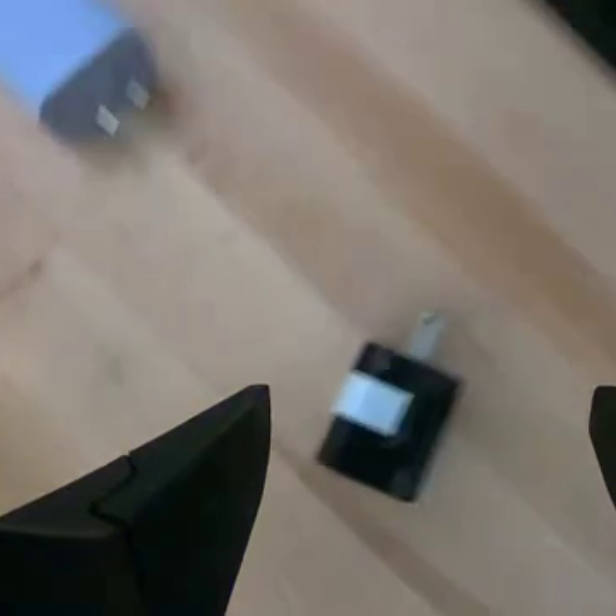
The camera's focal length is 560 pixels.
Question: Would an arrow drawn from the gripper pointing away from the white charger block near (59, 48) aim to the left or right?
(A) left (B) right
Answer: (B) right

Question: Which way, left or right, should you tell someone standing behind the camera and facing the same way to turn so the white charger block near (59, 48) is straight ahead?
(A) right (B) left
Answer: (B) left

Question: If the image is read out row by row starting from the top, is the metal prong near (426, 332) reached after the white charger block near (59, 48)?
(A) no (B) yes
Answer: (B) yes

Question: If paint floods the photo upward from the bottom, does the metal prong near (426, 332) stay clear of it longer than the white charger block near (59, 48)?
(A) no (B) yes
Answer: (A) no

